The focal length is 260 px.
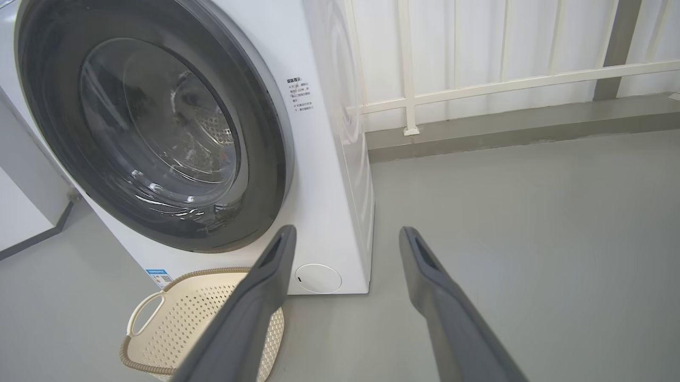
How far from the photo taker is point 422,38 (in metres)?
1.031

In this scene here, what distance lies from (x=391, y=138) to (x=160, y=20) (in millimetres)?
1001

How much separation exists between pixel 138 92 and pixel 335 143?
35.0 centimetres

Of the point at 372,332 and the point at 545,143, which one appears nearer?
the point at 372,332

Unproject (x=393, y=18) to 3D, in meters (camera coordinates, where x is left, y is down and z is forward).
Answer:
(-0.208, -0.671, 0.991)

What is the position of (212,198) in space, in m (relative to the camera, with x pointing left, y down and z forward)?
(0.248, 0.014, 0.503)

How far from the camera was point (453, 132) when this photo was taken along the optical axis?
113.9 cm

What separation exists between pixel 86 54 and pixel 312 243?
0.478 metres

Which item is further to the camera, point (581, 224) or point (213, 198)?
point (581, 224)

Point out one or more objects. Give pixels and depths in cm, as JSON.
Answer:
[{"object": "washing machine door", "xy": [154, 138], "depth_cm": 49.7}, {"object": "basket", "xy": [186, 329], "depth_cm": 59.5}]

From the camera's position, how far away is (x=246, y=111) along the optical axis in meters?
0.344

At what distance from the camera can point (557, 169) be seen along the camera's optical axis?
0.875 metres

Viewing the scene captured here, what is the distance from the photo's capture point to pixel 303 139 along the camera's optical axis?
40.6 centimetres

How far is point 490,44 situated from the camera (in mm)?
1011

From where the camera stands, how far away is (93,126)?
45.6 centimetres

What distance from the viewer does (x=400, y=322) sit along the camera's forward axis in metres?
0.530

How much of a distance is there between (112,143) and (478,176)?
104.5cm

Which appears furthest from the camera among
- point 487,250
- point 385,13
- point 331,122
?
point 385,13
